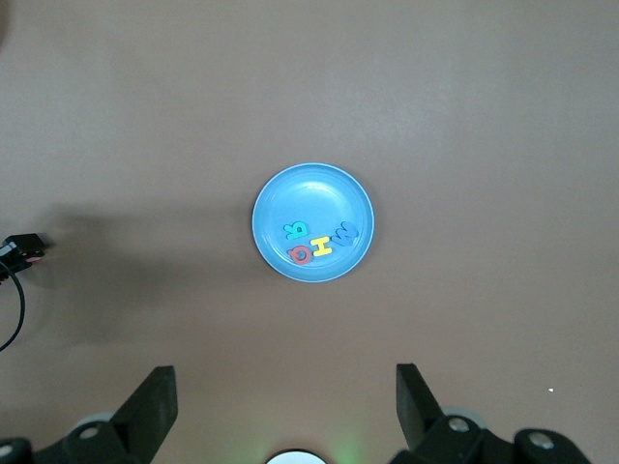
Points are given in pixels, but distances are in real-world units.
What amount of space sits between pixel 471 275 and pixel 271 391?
42.2cm

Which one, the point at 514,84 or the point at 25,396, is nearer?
the point at 514,84

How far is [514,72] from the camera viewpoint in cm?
58.1

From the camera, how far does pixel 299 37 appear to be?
0.57 meters

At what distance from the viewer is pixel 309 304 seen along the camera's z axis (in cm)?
66.2

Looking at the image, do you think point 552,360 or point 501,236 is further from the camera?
point 552,360

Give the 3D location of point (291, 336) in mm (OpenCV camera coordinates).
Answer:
(-36, 187, 675)

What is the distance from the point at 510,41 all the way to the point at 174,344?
0.76 metres

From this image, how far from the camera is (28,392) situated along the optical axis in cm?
70.4

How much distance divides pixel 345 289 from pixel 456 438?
56.0 centimetres

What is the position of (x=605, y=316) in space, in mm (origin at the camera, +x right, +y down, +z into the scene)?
(526, 149, 662)

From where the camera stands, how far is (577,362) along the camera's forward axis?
0.68 meters

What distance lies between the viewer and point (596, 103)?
589 millimetres

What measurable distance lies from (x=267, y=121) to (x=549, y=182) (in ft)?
1.56

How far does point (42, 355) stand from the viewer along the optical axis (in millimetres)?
688

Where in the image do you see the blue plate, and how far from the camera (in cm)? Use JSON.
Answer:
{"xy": [313, 223], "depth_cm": 62.6}

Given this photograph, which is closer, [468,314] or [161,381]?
[161,381]

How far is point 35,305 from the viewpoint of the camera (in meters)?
0.67
